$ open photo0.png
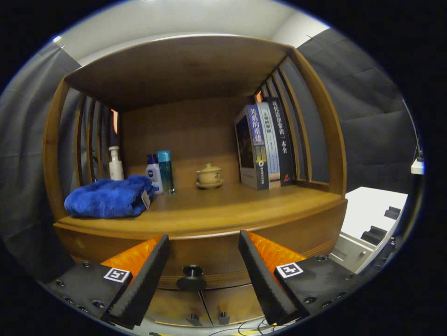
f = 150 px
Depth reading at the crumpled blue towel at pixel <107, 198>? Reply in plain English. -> Maybe 0.201m.
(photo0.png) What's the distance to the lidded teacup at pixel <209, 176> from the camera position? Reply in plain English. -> 0.460m.
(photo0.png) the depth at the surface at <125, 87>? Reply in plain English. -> 0.323m.
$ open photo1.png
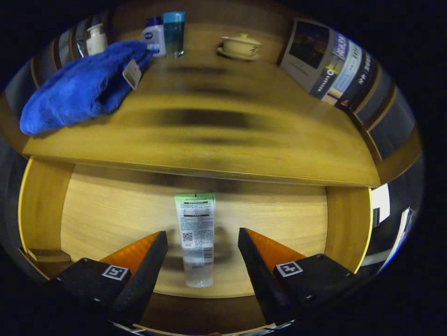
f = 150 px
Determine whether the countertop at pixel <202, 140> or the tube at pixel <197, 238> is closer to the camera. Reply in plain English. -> Pretty sure it's the countertop.
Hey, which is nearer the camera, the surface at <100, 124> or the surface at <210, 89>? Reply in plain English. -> The surface at <100, 124> is the nearer one.
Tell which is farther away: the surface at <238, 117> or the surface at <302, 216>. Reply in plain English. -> My answer is the surface at <302, 216>.
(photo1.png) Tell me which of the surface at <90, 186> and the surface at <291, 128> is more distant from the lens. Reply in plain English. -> The surface at <90, 186> lies farther out.
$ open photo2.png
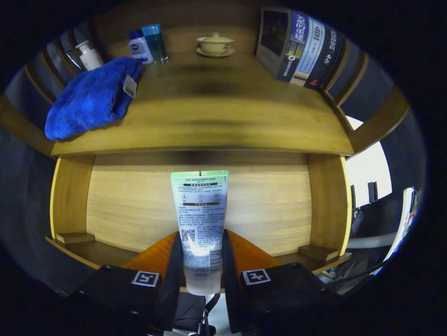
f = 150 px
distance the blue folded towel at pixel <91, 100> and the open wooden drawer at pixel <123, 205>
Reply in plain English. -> Around 0.215m, point to point.
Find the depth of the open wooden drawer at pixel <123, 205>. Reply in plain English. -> Estimated at 0.223m.
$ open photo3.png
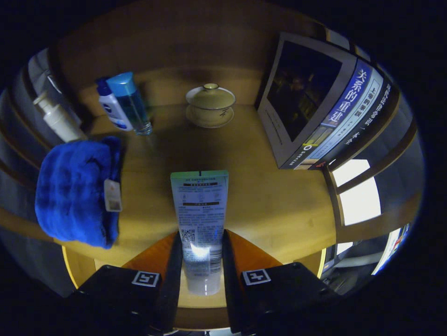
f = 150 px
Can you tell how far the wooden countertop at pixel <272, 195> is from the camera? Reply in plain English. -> The camera is 0.238m from the wooden countertop at pixel <272, 195>.
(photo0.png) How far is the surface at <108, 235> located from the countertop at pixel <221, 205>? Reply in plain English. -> Around 0.202m, point to point.
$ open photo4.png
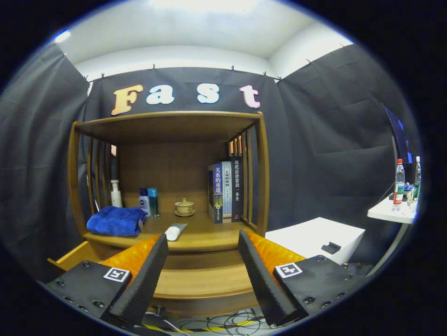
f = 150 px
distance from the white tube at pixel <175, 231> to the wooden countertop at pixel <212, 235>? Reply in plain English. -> 0.111m
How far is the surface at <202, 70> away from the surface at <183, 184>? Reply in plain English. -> ~1.149m
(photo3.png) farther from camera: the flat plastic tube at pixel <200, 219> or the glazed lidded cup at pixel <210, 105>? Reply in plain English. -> Farther: the glazed lidded cup
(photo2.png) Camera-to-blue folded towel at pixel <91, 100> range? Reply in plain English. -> Close to 0.138m.
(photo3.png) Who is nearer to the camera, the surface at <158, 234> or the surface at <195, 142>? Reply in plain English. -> The surface at <158, 234>, it seems.
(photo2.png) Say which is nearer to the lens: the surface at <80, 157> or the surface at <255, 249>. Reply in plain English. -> The surface at <255, 249> is nearer the lens.
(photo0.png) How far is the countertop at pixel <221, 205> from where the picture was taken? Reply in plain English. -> It's roughly 0.277m from the lens.
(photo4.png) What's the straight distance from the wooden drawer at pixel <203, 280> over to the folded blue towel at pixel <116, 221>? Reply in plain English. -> Around 0.334m.
